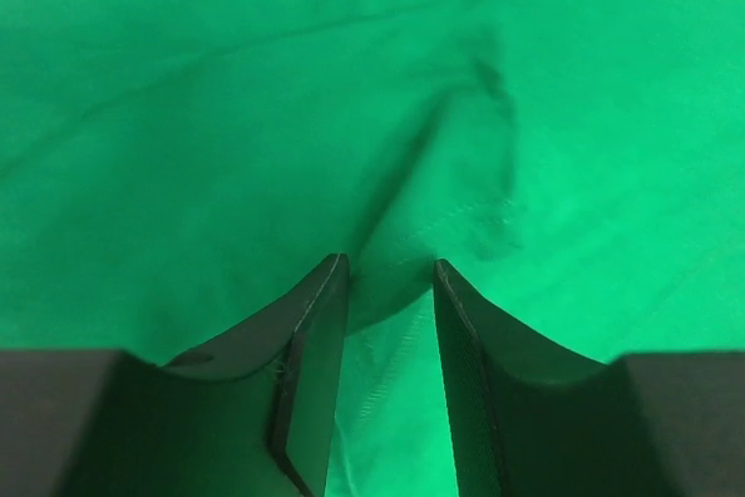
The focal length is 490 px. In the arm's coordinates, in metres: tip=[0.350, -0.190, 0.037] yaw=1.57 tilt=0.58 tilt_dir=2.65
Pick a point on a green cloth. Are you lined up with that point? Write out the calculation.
Green cloth: pixel (544, 96)
Spot straight below the gripper: (374, 246)
Gap right in the image ~ 0.059 m
Gap up in the image ~ 0.047 m
Image right, in the arm's axes = (cos(yaw), sin(yaw)) = (cos(1.57), sin(1.57)) = (0.001, 1.000)
Image up, in the arm's axes = (-sin(yaw), cos(yaw)) = (-1.000, 0.001)
Move = gap right * image right + gap up * image up = 0.059 * (0.001, 1.000) + 0.047 * (-1.000, 0.001) = (-0.047, 0.059) m
Target = tip + move = (0.350, -0.190) + (-0.047, 0.059) = (0.303, -0.131) m
Distance to move = sqrt((-0.047)**2 + 0.059**2) = 0.075 m
Lined up (within 0.02 m)? 0.075 >= 0.02, so no
